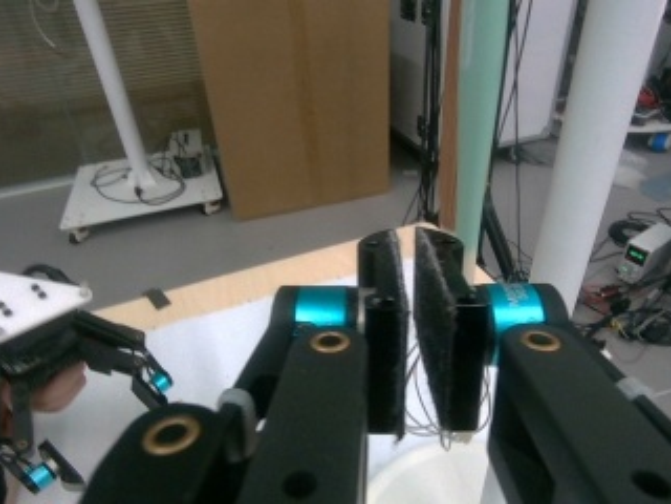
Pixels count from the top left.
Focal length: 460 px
Operator: Depth of the surface at 219,95 from the viewer? Give it in centimeters. No need to be exact. Format: JSON
Robot: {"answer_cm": 172}
Operator: Between the surface at 49,343 and the surface at 160,181, which is further from where the shot was taken? Format: JSON
Robot: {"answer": "surface at 160,181"}
Operator: Out of the surface at 575,34 and the surface at 246,206, which is closer in? Format: JSON
Robot: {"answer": "surface at 246,206"}
